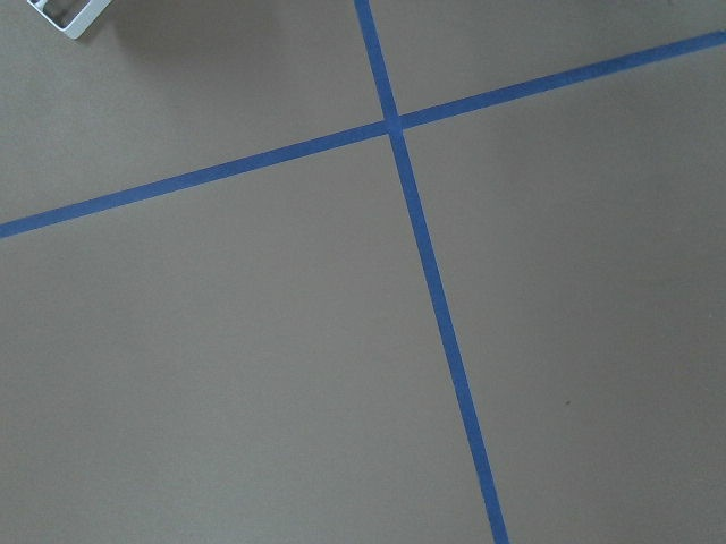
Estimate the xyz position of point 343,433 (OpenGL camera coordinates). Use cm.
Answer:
(-1.4, -11.3, -37.5)

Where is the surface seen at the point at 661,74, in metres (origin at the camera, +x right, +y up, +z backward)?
(0.204, 0.137, -0.359)

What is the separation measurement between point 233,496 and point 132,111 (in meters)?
0.286

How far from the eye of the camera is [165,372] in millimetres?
379

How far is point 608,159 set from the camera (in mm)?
362

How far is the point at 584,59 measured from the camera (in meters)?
0.361

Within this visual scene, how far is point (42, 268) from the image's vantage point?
382 millimetres

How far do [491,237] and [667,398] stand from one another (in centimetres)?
16.5

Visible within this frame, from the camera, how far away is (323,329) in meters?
0.374

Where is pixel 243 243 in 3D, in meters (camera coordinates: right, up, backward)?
(-0.085, 0.023, -0.375)

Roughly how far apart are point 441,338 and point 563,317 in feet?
0.278

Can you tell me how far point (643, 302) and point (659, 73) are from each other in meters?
0.157

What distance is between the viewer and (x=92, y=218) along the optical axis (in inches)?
14.92

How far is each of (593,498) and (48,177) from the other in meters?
0.450

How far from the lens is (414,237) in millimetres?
369

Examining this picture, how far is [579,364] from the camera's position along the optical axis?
366 millimetres

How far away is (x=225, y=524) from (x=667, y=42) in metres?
0.458

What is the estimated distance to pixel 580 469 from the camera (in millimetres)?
368
